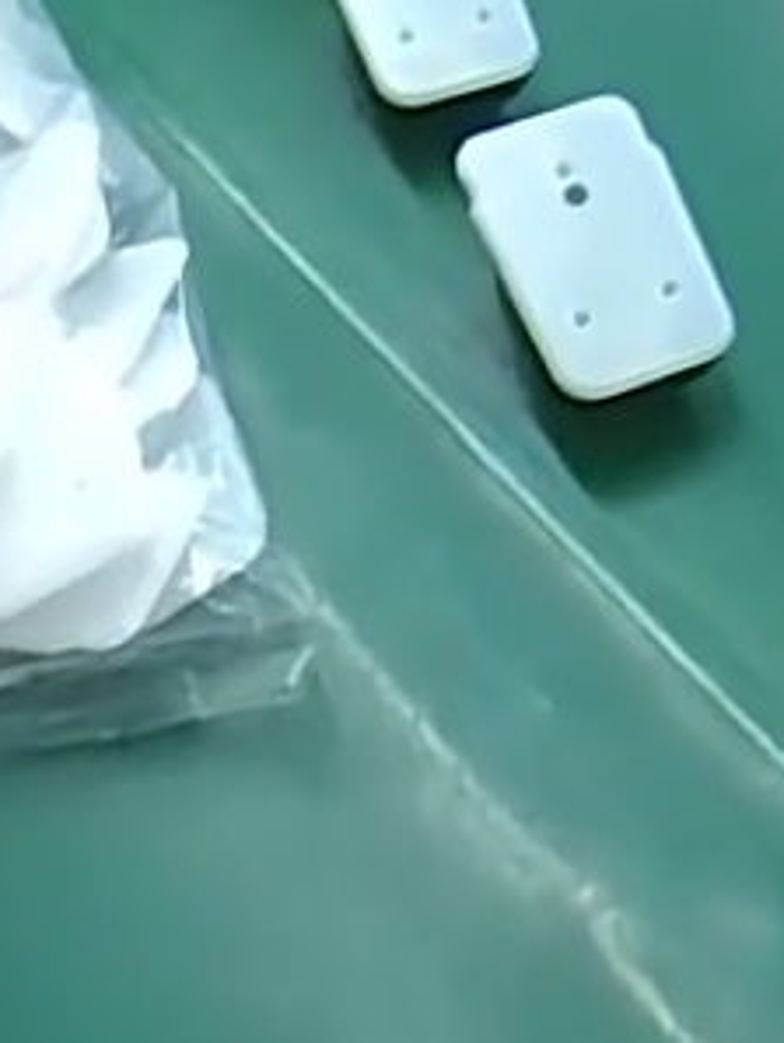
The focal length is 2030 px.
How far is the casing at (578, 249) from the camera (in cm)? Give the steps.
Edges: (536, 116), (655, 383)
Physical size ≈ 6.5 cm
Apparent size = √((655 - 536)² + (383 - 116)²) = 292 px
Distance from the camera = focal length · physical size / apparent size = 2030 · 6.5 / 292 = 45.2 cm
